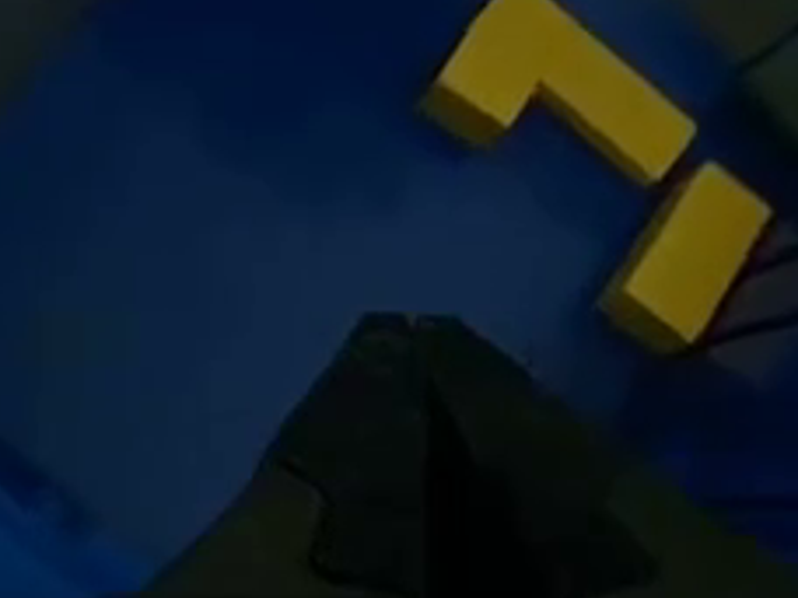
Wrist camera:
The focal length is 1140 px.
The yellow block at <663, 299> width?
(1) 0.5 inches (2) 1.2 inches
(2)
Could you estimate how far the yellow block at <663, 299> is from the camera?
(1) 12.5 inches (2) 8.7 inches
(1)
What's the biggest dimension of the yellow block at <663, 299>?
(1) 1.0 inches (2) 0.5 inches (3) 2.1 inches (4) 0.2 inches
(3)
